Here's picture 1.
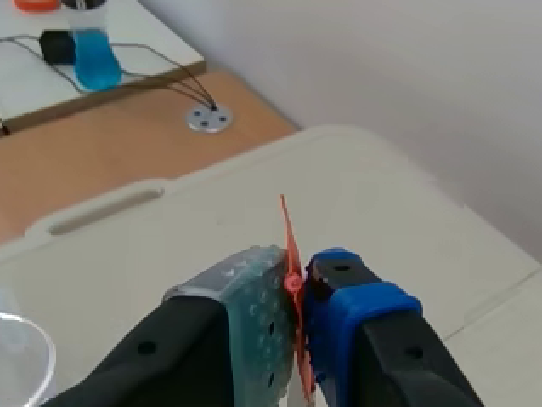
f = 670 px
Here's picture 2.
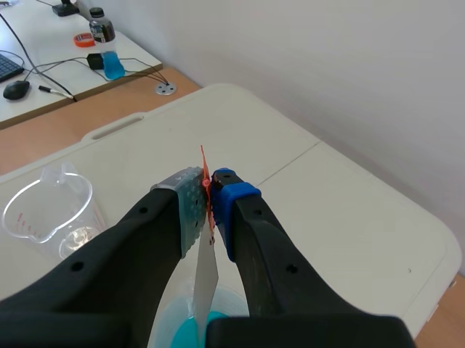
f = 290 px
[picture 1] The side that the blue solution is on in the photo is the left.
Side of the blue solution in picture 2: left.
